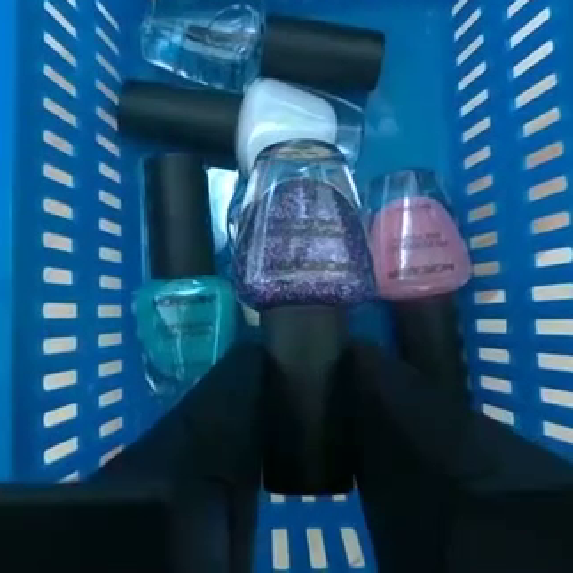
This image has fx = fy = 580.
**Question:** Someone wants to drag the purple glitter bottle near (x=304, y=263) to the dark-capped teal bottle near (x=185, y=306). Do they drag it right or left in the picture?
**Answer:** left

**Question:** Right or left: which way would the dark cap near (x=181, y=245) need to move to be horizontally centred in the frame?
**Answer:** right

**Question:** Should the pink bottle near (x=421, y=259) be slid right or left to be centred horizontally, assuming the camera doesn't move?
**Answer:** left

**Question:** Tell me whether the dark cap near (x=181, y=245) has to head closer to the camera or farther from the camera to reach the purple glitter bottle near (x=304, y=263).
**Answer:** closer

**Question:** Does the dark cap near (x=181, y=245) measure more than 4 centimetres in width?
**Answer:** no

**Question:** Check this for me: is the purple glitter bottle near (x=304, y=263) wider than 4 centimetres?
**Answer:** no

